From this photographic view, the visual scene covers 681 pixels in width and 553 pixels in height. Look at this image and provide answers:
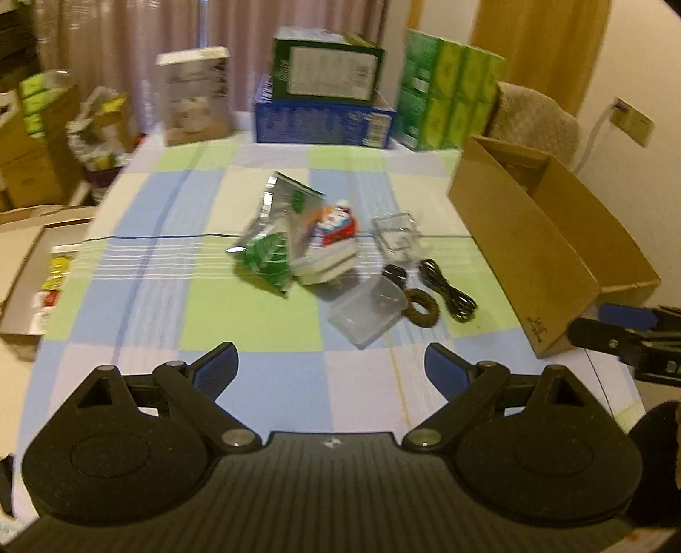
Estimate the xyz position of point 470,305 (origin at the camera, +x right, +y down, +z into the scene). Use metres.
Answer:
(0.164, 0.042, 0.356)

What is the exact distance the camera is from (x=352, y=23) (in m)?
1.148

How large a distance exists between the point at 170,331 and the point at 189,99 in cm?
44.8

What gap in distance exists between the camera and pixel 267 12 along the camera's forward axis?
3.585ft

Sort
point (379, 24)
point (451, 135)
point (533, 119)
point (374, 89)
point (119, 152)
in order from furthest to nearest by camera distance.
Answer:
point (379, 24), point (119, 152), point (533, 119), point (451, 135), point (374, 89)

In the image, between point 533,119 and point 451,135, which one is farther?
point 533,119

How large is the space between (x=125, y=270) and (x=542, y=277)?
1.699ft

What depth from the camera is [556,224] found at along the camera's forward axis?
1.661ft

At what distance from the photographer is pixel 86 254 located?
0.353 meters

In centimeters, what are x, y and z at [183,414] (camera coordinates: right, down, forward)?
(-3.7, 3.6, 6.8)

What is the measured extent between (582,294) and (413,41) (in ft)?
1.868

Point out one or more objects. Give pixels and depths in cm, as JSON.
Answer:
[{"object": "checked tablecloth", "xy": [170, 264], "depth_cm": 36.5}]

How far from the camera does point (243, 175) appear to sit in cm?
50.9

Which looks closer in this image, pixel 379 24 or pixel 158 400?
pixel 158 400

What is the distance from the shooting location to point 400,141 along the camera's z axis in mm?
673

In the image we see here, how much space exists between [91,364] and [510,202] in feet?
1.776

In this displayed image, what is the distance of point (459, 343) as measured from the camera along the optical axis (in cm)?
33.8

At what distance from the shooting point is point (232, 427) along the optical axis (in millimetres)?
63
